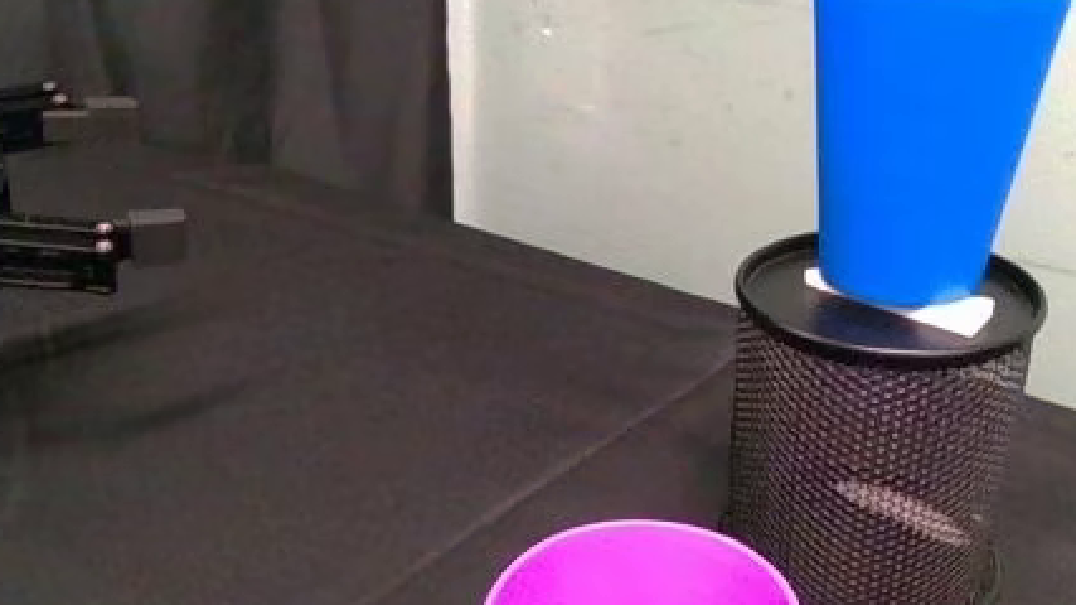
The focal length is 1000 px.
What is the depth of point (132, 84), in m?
0.81
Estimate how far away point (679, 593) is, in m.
0.17
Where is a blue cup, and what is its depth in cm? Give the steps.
Pixel: (933, 54)
Edges: (820, 137), (1024, 137)
Span in the image = 1024 - 820 = 204 px
True span ≈ 4.9 cm
Depth = focal length * true span / span in the image = 1000 * 4.9 / 204 = 24.0 cm
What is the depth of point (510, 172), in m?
1.00
